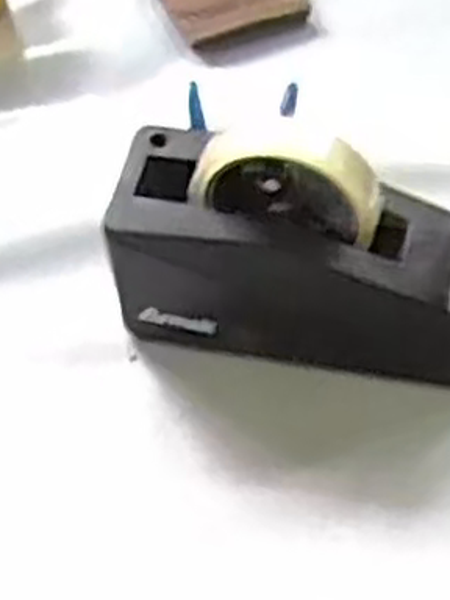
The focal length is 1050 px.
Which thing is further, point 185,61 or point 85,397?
point 185,61

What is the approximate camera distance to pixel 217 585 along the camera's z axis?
1.647 feet

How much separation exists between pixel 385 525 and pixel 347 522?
1.9cm

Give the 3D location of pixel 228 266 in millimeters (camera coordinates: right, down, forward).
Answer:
(2, -16, 531)

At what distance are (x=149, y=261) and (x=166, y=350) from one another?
0.07m

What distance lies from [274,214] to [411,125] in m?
0.20

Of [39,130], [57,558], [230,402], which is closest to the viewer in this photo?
[57,558]

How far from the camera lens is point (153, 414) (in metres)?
0.57

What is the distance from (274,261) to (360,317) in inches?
2.16

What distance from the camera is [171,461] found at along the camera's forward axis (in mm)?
550

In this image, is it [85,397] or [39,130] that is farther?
[39,130]

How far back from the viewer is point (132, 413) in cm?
57.0

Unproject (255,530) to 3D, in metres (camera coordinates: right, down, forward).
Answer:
(0.015, 0.116, 0.518)

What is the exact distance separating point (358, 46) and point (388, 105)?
0.186 ft

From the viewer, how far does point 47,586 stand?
509mm

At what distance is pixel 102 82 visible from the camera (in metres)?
0.74

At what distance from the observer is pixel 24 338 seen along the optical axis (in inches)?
23.76

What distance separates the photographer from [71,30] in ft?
2.50

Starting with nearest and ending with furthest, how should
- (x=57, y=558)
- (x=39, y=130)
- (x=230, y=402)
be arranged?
(x=57, y=558), (x=230, y=402), (x=39, y=130)

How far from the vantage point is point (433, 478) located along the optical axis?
53.0 centimetres

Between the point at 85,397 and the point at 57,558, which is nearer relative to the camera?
the point at 57,558

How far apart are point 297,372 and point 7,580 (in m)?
0.19

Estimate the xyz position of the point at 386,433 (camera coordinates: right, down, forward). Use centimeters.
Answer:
(8.6, 7.1, 55.5)
